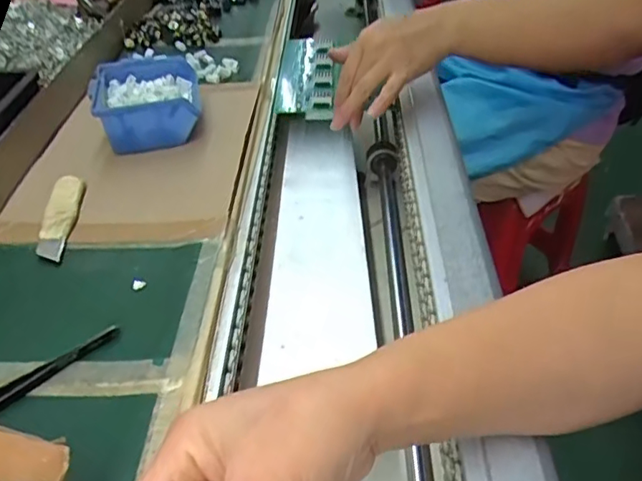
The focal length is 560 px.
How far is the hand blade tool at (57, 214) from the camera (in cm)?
45.0
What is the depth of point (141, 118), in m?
0.534
